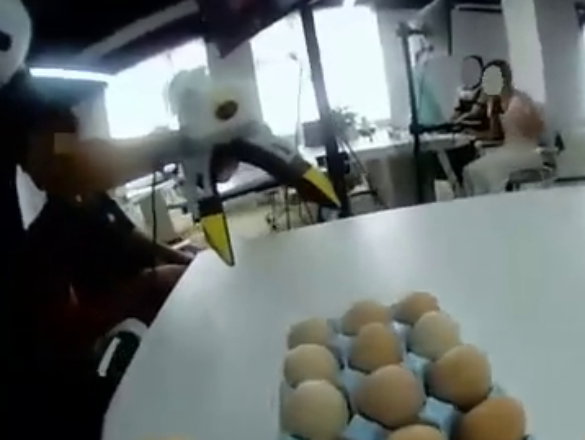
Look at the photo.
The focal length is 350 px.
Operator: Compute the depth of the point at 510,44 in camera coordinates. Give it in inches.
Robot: 129.6
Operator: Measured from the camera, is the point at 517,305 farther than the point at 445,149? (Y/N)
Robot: N.
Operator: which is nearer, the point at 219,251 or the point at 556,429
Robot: point at 556,429
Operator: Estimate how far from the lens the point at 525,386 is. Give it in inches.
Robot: 7.4
